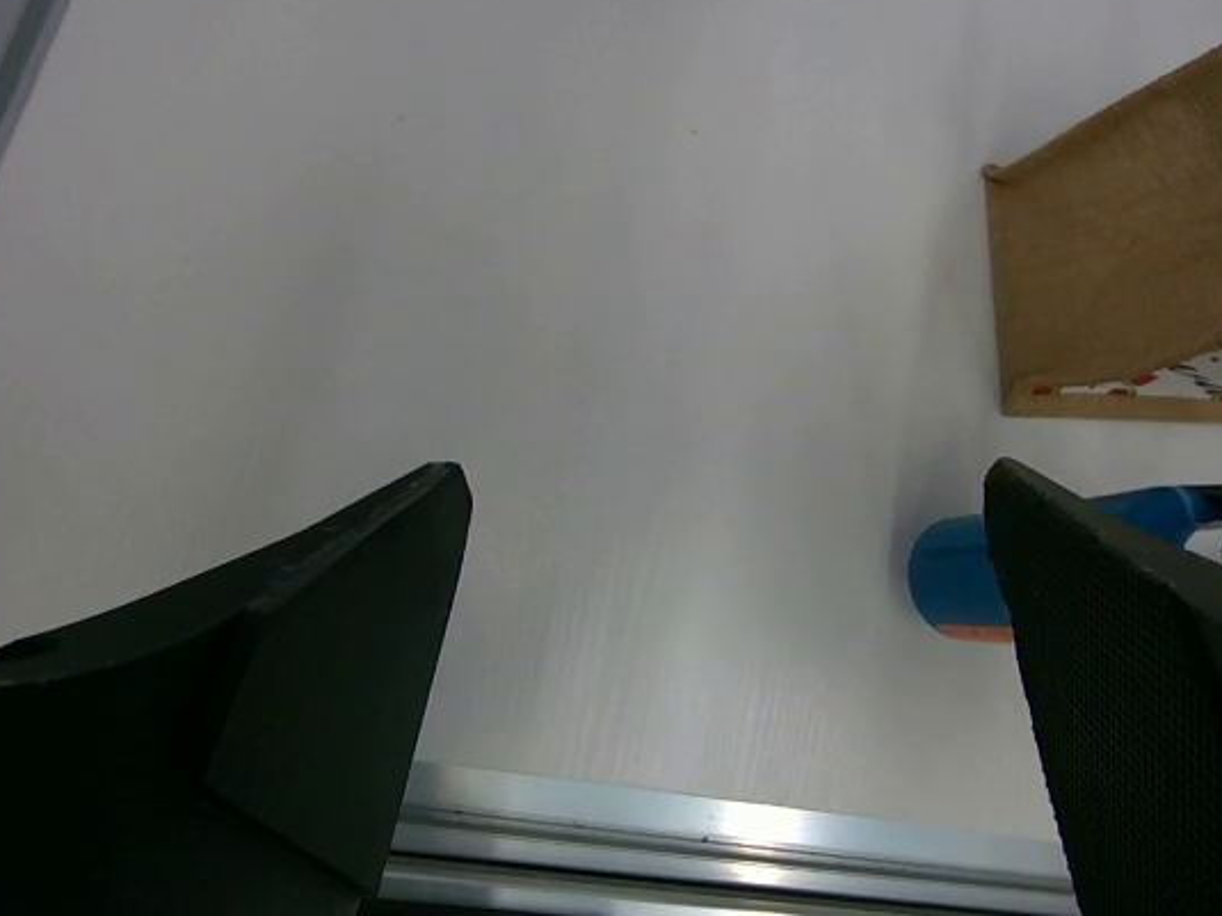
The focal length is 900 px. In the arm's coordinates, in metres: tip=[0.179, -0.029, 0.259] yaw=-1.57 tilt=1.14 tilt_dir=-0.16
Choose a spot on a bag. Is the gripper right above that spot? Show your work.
Bag: pixel (1147, 229)
Spot straight below the gripper: (534, 548)
Error right in the picture: about 0.258 m
Error up in the picture: about 0.141 m
Picture right, in the arm's axes = (cos(yaw), sin(yaw)) = (cos(-1.57), sin(-1.57)) = (0.001, -1.000)
Picture up, in the arm's axes = (-sin(yaw), cos(yaw)) = (1.000, 0.001)
Move = error right * picture right + error up * picture up = 0.258 * (0.001, -1.000) + 0.141 * (1.000, 0.001) = (0.141, -0.258) m
Goal = tip + move = (0.179, -0.029) + (0.141, -0.258) = (0.320, -0.287) m
Length of the move = sqrt(0.141^2 + (-0.258)^2) = 0.294 m
Lined up (within 0.02 m)? 0.294 >= 0.02, so no
